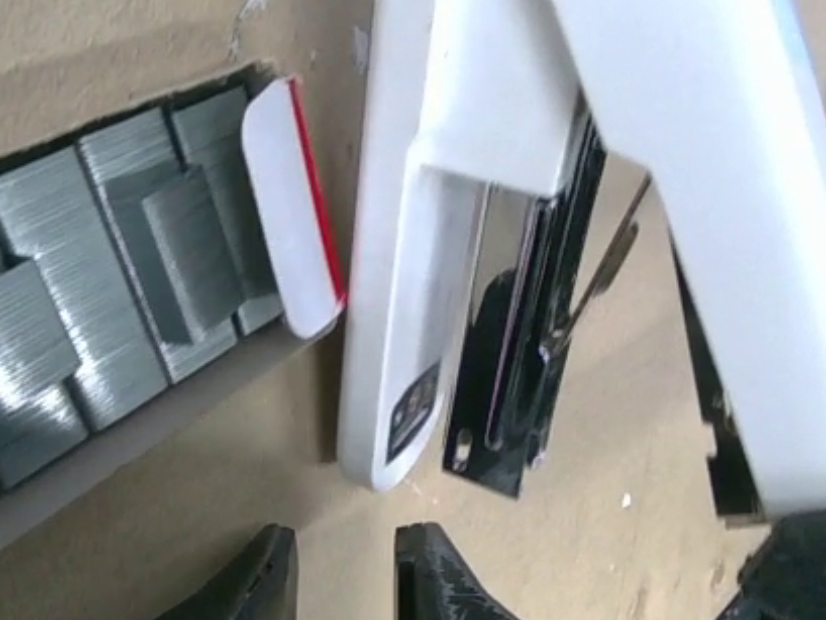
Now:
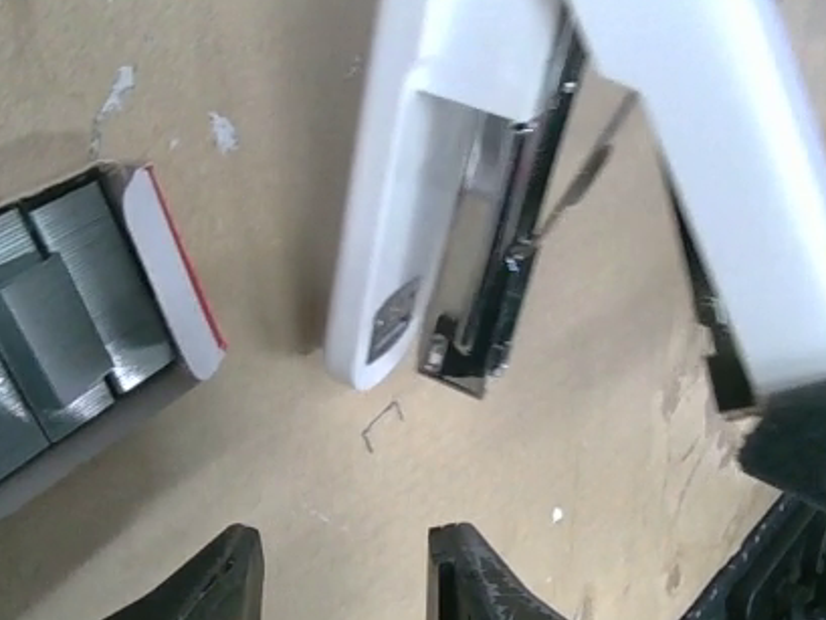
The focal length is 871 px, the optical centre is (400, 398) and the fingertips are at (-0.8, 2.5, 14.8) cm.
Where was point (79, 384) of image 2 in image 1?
[210, 318]
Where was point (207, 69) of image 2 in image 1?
out of view
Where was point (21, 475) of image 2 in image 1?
[138, 418]
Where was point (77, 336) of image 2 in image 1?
[213, 263]
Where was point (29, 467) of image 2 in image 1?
[147, 409]
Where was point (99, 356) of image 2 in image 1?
[233, 288]
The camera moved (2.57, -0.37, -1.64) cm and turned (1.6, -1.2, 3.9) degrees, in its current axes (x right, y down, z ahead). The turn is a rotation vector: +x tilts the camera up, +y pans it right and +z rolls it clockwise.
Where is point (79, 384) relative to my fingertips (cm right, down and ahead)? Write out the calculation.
Same point in image 1: (210, 318)
Lens distortion: small
Without the rotation = (210, 318) rotated by (-1.6, 1.2, -3.9) degrees = (225, 355)
Parallax in x = 225 - 79 = 146 px
Pixels from centre = 225 - 400 = -175 px
Depth = (focal length * move right - pixels from centre * move ahead) / parallax = (871 * 2.57 - (-175) * (-1.64)) / 146 = (2238.47 - 287) / 146 = 1951.47 / 146 = 13.4 cm
Right of the camera = (x - centre x) * depth / focal length = (79 - 400) * 13.4 / 871 = -4.9 cm
Down from the camera = (y - centre y) * depth / focal length = (384 - 398) * 13.4 / 871 = -0.2 cm
Offset = (right, down, depth) - fingertips = (-4.9, -0.2, 13.4) - (-0.8, 2.5, 14.8) = (-4.1, -2.7, -1.4) cm
Between the fingers? no
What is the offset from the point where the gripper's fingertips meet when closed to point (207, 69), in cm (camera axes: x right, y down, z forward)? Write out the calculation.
Same point in image 1: out of view, so can't triangulate
Estimated depth: about 15.4 cm
Right of the camera = (x - centre x) * depth / focal length = (207 - 400) * 15.4 / 871 = -3.4 cm
Down from the camera = (y - centre y) * depth / focal length = (69 - 398) * 15.4 / 871 = -5.8 cm
Offset = (right, down, depth) - fingertips = (-3.4, -5.8, 15.4) - (-0.8, 2.5, 14.8) = (-2.6, -8.3, 0.6) cm
Between the fingers? no
